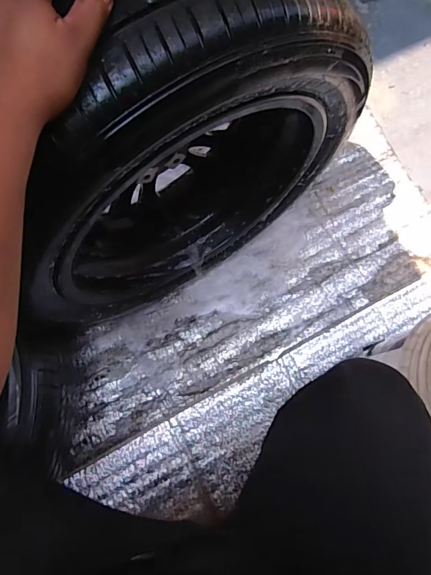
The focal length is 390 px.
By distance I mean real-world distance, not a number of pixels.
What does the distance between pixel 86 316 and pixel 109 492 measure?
14.35 inches

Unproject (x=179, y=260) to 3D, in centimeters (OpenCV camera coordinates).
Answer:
(-7.9, -5.9, 85.9)

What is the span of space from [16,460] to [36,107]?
0.546 meters

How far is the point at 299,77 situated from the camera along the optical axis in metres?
0.415

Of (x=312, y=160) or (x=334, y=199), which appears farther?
(x=334, y=199)

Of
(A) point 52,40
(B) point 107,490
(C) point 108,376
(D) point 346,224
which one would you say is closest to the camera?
(A) point 52,40

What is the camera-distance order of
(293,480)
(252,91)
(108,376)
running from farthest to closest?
(108,376) → (293,480) → (252,91)

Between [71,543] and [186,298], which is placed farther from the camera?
[186,298]

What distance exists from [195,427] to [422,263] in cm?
69.9

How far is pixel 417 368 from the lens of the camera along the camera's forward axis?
0.572 m

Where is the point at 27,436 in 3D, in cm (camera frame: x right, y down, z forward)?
(-29.5, 23.2, 63.8)

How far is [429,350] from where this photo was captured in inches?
22.05

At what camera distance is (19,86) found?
10.57 inches

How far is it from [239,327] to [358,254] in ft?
1.215

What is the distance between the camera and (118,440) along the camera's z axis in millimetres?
839

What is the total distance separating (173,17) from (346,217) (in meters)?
0.822

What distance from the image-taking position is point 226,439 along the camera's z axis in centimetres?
84.5

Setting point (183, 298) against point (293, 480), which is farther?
point (183, 298)

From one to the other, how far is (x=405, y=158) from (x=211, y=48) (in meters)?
0.989

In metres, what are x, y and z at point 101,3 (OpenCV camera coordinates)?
(-0.089, -0.222, 0.297)

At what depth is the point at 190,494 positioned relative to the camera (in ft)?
2.681

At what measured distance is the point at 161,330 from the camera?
36.02 inches

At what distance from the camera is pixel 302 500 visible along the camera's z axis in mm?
430
